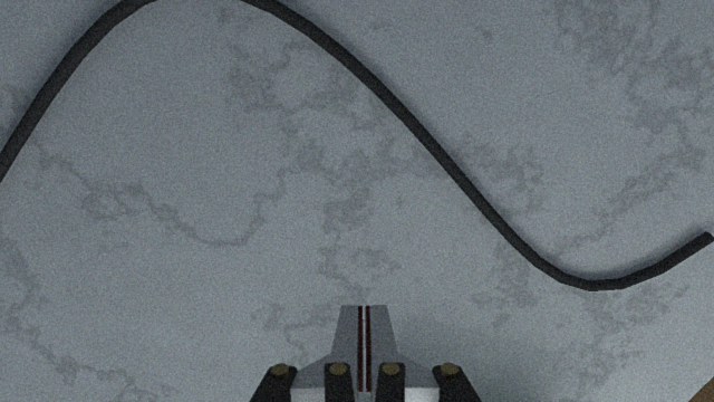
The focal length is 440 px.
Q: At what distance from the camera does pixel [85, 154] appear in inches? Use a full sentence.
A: The z-distance from the camera to pixel [85, 154] is 9.3 in.
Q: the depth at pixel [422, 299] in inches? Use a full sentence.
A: As far as I can tell, pixel [422, 299] is 10.8 in from the camera.
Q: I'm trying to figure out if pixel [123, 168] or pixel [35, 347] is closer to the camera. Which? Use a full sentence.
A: In the comparison between pixel [123, 168] and pixel [35, 347], the closer to the camera is pixel [123, 168].
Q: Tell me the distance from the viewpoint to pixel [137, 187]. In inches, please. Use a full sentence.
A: Pixel [137, 187] appears at a camera distance of 9.6 in.
